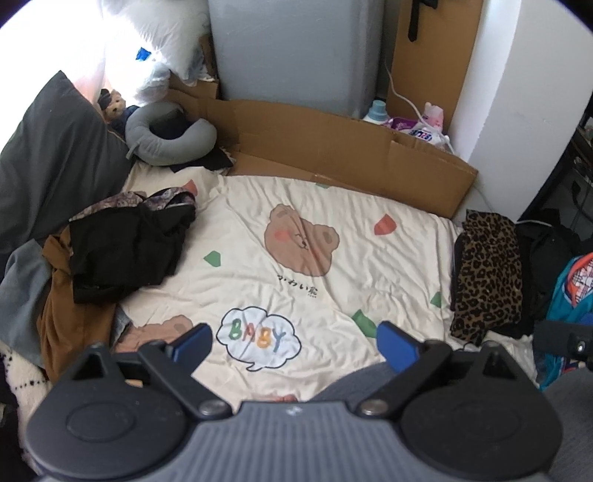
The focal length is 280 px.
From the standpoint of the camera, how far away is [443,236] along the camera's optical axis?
653 mm

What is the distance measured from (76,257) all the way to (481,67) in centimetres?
105.8

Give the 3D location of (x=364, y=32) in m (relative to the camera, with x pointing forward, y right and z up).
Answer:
(0.494, 0.174, 0.587)

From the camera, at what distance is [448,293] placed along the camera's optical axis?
577 mm

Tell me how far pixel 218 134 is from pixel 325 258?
557 millimetres

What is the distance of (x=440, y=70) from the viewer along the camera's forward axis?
60.9cm

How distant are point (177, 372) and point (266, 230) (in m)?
0.604

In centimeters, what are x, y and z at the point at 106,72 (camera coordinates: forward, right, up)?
(52.0, -56.2, 57.5)

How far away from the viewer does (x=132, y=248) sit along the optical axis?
551mm

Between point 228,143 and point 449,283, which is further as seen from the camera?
point 228,143

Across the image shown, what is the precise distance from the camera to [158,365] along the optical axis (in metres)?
0.077

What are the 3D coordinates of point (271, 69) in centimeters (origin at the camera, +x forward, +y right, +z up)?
(63.7, -6.8, 55.6)

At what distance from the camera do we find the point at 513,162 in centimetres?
46.2

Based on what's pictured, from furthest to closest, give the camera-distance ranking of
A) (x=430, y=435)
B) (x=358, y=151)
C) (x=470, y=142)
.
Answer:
1. (x=358, y=151)
2. (x=470, y=142)
3. (x=430, y=435)

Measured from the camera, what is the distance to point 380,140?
25.21 inches

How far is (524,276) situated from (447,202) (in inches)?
11.75

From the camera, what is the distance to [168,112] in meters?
0.693

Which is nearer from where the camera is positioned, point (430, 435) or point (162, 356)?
point (430, 435)

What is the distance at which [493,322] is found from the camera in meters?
0.494

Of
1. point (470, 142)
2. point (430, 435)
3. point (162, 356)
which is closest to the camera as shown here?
point (430, 435)

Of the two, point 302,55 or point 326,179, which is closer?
point 302,55

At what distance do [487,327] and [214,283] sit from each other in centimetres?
62.6

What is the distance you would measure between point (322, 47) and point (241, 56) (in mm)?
233
